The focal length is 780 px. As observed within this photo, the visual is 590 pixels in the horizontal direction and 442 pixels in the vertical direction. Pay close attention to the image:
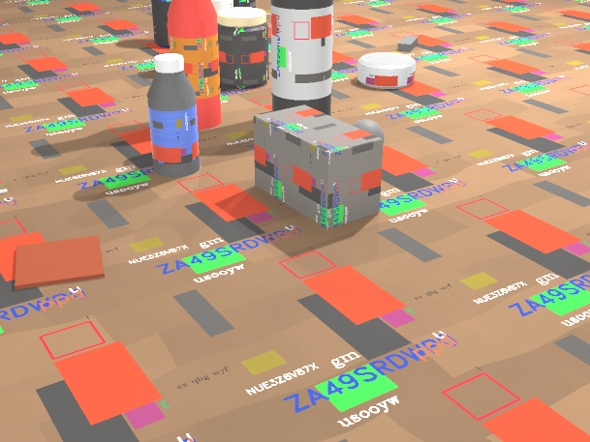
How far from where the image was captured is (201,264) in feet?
2.21

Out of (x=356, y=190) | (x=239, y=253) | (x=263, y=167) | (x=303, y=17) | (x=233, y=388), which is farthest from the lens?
(x=303, y=17)

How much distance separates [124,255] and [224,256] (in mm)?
88

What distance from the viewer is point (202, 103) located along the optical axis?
0.97 meters

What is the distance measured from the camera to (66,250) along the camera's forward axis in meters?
0.69

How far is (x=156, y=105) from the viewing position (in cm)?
81.1

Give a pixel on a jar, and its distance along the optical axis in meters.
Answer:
(243, 47), 1.103 meters

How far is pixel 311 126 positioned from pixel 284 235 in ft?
0.38

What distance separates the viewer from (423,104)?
3.510 ft

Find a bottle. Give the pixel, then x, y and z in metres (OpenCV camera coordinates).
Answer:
[172, 119], at (-0.128, -0.107, 0.814)

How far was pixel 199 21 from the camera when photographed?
921 millimetres

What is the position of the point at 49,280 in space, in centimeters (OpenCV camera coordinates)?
(-20.2, 5.0, 64.0)

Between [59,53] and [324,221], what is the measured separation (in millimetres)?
780

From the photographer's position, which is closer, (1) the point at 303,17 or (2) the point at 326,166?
(2) the point at 326,166

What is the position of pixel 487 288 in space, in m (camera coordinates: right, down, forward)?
(0.158, 0.056, 0.638)

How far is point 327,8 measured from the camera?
0.92 m

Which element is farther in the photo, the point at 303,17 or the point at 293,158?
the point at 303,17

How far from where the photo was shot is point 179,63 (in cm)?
80.4

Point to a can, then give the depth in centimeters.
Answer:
(386,70), 112.0 centimeters

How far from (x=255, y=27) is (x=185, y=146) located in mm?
338

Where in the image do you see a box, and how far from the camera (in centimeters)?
(318, 164), 71.5 centimeters
